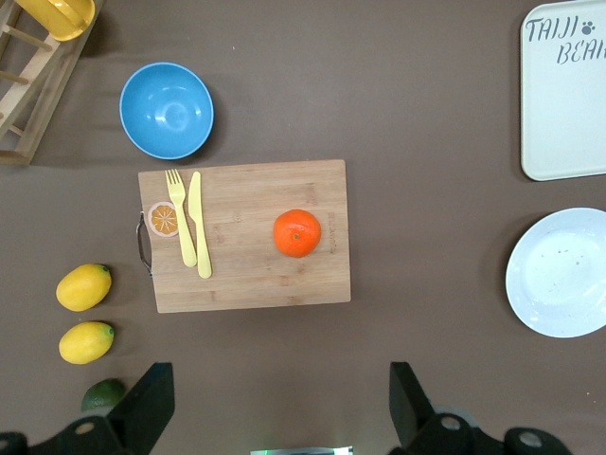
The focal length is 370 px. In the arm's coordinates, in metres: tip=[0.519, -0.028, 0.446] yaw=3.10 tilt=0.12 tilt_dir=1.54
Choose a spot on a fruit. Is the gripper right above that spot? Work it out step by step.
Fruit: pixel (297, 229)
Spot straight below the gripper: (298, 218)
Error right in the picture ~ -0.001 m
Error up in the picture ~ -0.016 m
Picture right, in the arm's axes = (cos(yaw), sin(yaw)) = (cos(3.10), sin(3.10)) = (-0.999, 0.042)
Picture up, in the arm's axes = (-sin(yaw), cos(yaw)) = (-0.042, -0.999)
Move = error right * picture right + error up * picture up = -0.001 * (-0.999, 0.042) + (-0.016) * (-0.042, -0.999) = (0.002, 0.016) m
Target = tip + move = (0.519, -0.028) + (0.002, 0.016) = (0.521, -0.012) m
Length of the move = sqrt(0.002**2 + 0.016**2) = 0.016 m
Lined up (within 0.02 m)? 0.016 < 0.02, so yes
